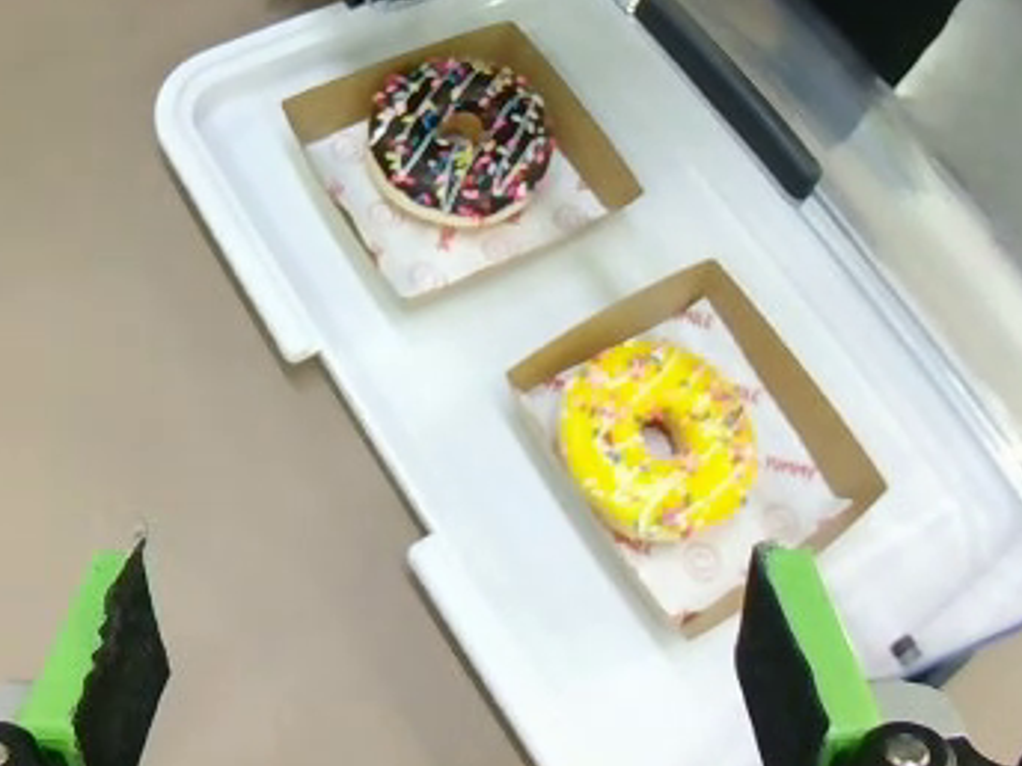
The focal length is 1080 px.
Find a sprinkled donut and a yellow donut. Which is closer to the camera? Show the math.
Sprinkled donut: at (461, 146), depth: about 52.6 cm
Yellow donut: at (640, 387), depth: about 46.7 cm
Comparison: 46.7 < 52.6
Closer: yellow donut
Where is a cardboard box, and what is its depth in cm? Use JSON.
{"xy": [711, 556], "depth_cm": 45.5}
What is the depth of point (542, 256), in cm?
52.8
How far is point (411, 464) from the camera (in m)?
0.468
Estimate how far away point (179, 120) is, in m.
0.527
